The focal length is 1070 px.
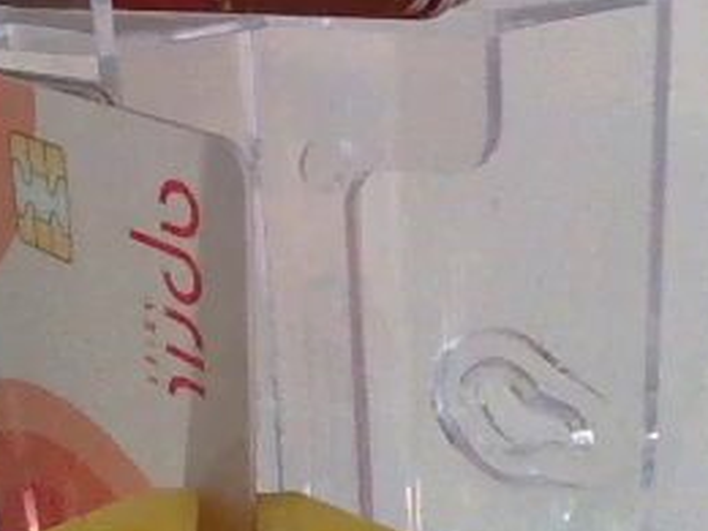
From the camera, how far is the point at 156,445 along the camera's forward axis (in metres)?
0.095

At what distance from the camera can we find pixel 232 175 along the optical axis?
0.082m

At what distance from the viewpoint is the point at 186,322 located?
0.088 m

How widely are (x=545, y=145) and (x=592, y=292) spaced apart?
0.045m

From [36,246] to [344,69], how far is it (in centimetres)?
11.5

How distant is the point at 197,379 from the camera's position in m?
0.088

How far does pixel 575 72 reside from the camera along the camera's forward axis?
250 mm

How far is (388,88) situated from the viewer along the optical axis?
0.698ft

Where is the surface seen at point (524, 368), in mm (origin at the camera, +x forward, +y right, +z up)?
(265, 39, -24)

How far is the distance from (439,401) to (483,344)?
1.7cm

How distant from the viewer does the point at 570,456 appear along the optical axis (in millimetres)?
288

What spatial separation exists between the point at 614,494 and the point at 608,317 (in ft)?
0.177

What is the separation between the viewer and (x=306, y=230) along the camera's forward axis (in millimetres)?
208

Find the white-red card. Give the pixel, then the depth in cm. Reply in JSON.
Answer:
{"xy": [58, 298], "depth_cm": 9.8}

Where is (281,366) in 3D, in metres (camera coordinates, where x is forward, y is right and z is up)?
(0.213, -0.015, -0.020)
